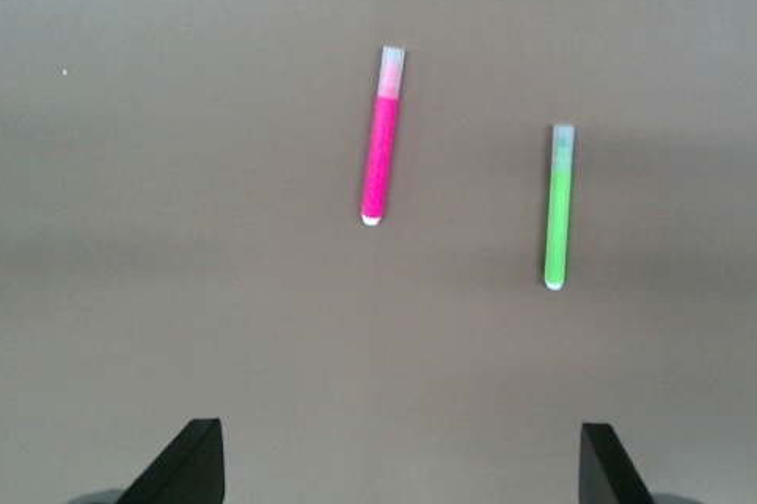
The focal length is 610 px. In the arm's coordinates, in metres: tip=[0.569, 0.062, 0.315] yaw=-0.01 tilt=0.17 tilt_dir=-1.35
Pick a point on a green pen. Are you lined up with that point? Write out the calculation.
Green pen: pixel (561, 175)
Where the gripper would land: (412, 179)
Error right in the image ~ 0.113 m
Error up in the image ~ 0.003 m
Image right, in the arm's axes = (cos(yaw), sin(yaw)) = (cos(-0.01), sin(-0.01)) = (1.000, -0.010)
Image up, in the arm's axes = (-sin(yaw), cos(yaw)) = (0.010, 1.000)
Move = error right * image right + error up * image up = 0.113 * (1.000, -0.010) + 0.003 * (0.010, 1.000) = (0.113, 0.002) m
Goal = tip + move = (0.569, 0.062) + (0.113, 0.002) = (0.682, 0.064) m
Length of the move = sqrt(0.113**2 + 0.002**2) = 0.113 m
Lined up (within 0.02 m)? 0.113 >= 0.02, so no
